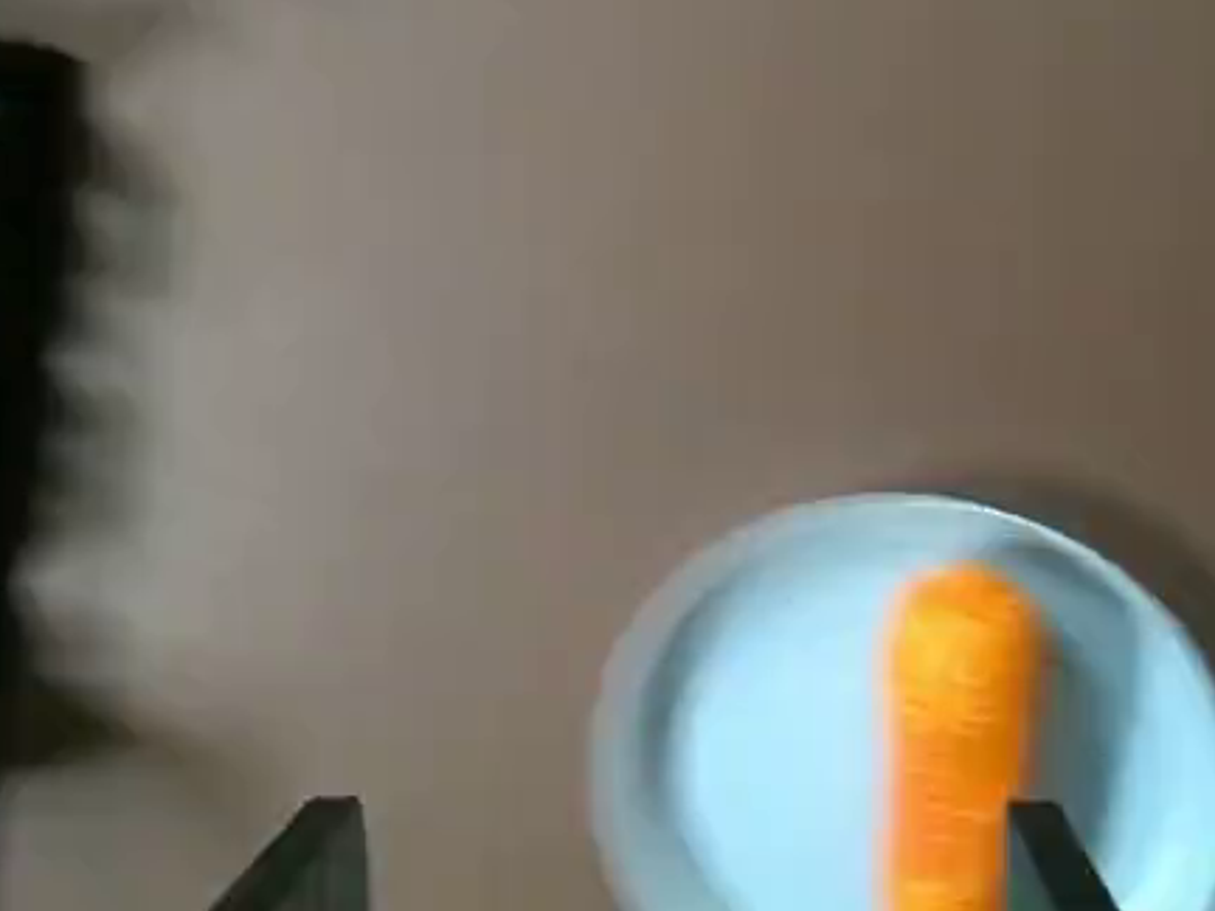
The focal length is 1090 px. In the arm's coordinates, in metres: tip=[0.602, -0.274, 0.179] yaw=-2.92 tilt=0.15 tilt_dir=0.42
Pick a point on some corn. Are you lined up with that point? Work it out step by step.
Corn: pixel (952, 769)
Where the gripper would land: (807, 530)
Error right in the picture ~ 0.041 m
Error up in the picture ~ -0.057 m
Picture right, in the arm's axes = (cos(yaw), sin(yaw)) = (cos(-2.92), sin(-2.92)) = (-0.976, -0.220)
Picture up, in the arm's axes = (-sin(yaw), cos(yaw)) = (0.220, -0.976)
Move = error right * picture right + error up * picture up = 0.041 * (-0.976, -0.220) + (-0.057) * (0.220, -0.976) = (-0.053, 0.047) m
Target = tip + move = (0.602, -0.274) + (-0.053, 0.047) = (0.549, -0.227) m
Length of the move = sqrt((-0.053)**2 + 0.047**2) = 0.071 m
Lined up (within 0.02 m)? 0.071 >= 0.02, so no
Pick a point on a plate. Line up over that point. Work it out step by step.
Plate: pixel (721, 763)
Where the gripper would land: (807, 530)
Error right in the picture ~ -0.029 m
Error up in the picture ~ -0.078 m
Picture right, in the arm's axes = (cos(yaw), sin(yaw)) = (cos(-2.92), sin(-2.92)) = (-0.976, -0.220)
Picture up, in the arm's axes = (-sin(yaw), cos(yaw)) = (0.220, -0.976)
Move = error right * picture right + error up * picture up = -0.029 * (-0.976, -0.220) + (-0.078) * (0.220, -0.976) = (0.011, 0.083) m
Target = tip + move = (0.602, -0.274) + (0.011, 0.083) = (0.613, -0.191) m
Length of the move = sqrt(0.011**2 + 0.083**2) = 0.084 m
Lined up already (within 0.02 m)? 0.084 >= 0.02, so no
